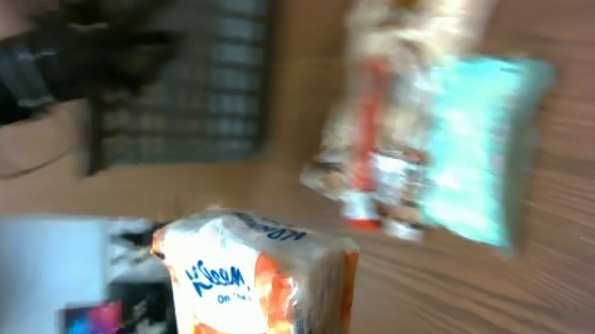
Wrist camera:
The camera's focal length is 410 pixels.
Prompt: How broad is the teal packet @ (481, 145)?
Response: about 2.8in

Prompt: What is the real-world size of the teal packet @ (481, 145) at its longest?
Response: about 4.7in

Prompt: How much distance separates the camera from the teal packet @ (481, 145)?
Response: about 10.1in

